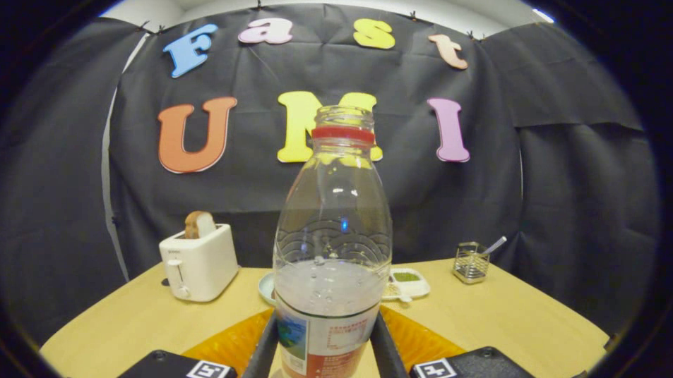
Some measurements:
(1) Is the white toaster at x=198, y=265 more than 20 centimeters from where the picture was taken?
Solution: yes
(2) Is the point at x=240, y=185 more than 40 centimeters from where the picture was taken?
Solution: yes
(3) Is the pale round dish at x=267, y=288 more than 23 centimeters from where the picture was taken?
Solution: yes
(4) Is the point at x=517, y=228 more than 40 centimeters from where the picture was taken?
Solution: yes
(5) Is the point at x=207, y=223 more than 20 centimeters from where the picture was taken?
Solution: yes
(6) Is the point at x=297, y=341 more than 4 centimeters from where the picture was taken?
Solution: yes
